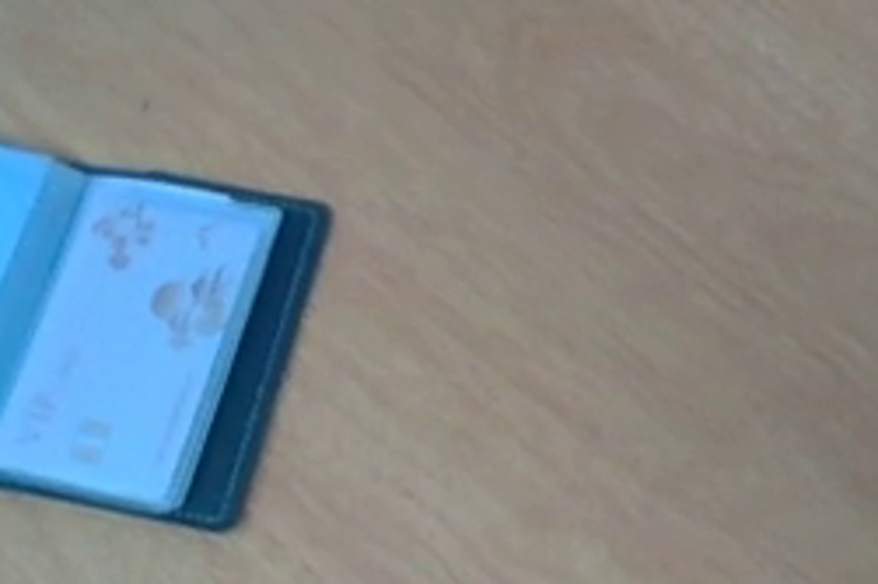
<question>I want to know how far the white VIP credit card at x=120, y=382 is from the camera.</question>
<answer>Around 38.7 centimeters.</answer>
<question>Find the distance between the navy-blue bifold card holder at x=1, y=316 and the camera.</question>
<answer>Somewhere near 39.4 centimeters.</answer>
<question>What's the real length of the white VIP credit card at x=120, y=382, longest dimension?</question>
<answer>9.5 centimeters.</answer>
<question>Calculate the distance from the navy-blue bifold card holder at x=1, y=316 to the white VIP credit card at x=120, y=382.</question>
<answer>The distance is about 4.2 centimeters.</answer>
